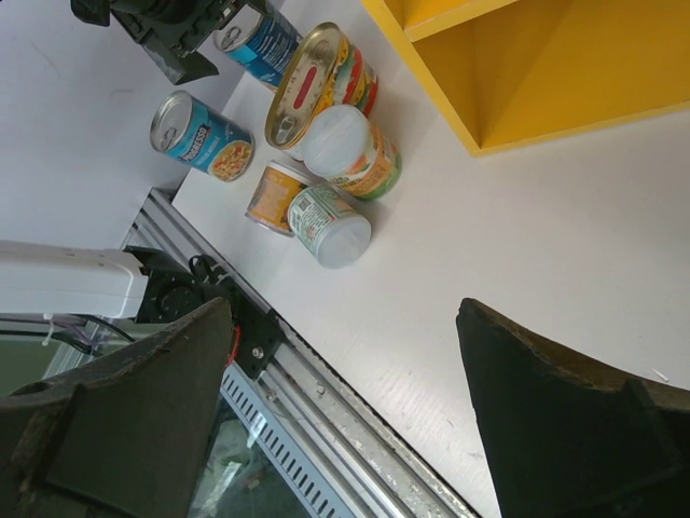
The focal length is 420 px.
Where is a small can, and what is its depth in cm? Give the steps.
Position in the image: (192, 134)
Edge pixels: (186, 163), (218, 113)
Apparent size = sqrt((218 - 186)**2 + (163 - 113)**2) = 59 px
True size ~ 7.9 cm
Distance from the camera = focal length * true size / apparent size = 420 * 7.9 / 59 = 56.2 cm
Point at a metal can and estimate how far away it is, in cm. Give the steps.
Position in the image: (281, 183)
Edge pixels: (266, 227), (293, 169)
Apparent size = sqrt((293 - 266)**2 + (227 - 169)**2) = 64 px
True size ~ 7.2 cm
Distance from the camera = focal length * true size / apparent size = 420 * 7.2 / 64 = 47.2 cm
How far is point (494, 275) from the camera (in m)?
0.39
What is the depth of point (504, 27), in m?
0.43
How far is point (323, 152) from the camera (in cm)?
41.8
